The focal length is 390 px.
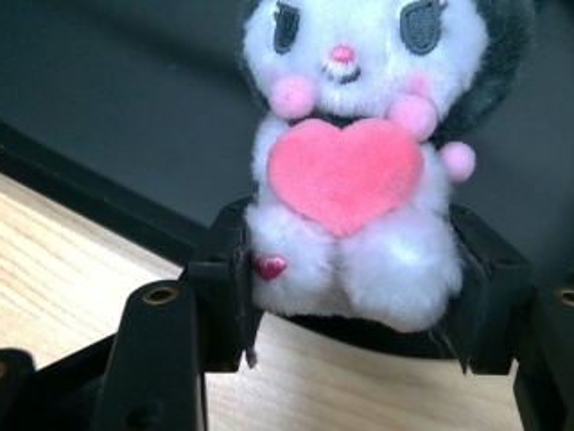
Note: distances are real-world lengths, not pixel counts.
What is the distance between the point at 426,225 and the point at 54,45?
0.535ft

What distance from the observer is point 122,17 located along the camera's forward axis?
156 millimetres

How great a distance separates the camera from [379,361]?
129 mm

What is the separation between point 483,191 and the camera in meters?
0.127

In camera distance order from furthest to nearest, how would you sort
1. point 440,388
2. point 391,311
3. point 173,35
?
point 173,35 → point 440,388 → point 391,311

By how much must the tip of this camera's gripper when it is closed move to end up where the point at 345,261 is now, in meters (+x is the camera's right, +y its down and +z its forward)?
(-0.005, 0.000, -0.040)

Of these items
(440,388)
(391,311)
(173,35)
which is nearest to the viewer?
(391,311)

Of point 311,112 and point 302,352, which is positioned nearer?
point 311,112

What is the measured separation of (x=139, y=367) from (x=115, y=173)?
4.37 inches

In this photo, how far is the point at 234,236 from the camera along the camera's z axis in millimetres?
84

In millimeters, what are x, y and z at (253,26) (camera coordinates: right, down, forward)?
(-7, -39, 80)

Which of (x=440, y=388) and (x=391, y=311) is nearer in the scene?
(x=391, y=311)

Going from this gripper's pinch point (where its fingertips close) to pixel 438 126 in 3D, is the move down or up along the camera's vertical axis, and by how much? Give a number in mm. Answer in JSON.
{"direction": "up", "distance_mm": 26}

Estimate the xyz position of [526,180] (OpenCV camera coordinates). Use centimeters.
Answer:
(8.0, -1.2, 12.5)

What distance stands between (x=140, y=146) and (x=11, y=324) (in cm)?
8.3

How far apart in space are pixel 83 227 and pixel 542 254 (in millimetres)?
164

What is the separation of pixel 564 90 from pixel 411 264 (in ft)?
0.344

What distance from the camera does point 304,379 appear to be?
0.435 ft

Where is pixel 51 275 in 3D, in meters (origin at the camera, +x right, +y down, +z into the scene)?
(-0.089, 0.023, 0.152)

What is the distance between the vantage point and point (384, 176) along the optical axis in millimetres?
69

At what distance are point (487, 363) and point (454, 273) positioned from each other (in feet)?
0.067

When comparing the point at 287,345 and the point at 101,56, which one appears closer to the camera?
the point at 287,345

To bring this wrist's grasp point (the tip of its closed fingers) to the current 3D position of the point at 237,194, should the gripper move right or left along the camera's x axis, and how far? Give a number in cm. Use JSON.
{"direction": "left", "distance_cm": 3.3}

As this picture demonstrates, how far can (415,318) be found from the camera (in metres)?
0.071

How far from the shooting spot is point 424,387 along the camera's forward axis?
0.414ft

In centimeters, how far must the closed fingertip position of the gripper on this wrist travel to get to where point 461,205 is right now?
4.8

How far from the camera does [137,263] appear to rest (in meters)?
0.147
